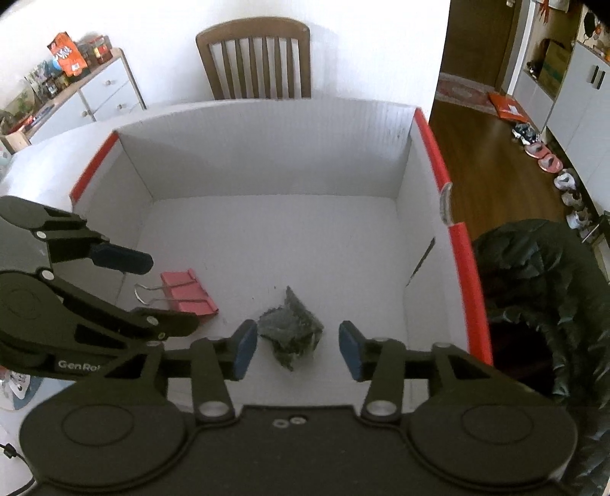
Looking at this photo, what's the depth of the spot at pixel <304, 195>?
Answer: 283 millimeters
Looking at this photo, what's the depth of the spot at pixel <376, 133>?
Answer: 213 millimeters
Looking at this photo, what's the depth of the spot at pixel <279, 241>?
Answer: 259 millimeters
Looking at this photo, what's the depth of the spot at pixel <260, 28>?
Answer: 728 millimeters
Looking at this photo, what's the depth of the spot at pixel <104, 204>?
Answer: 215 millimeters
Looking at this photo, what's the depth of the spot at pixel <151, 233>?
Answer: 277 millimeters
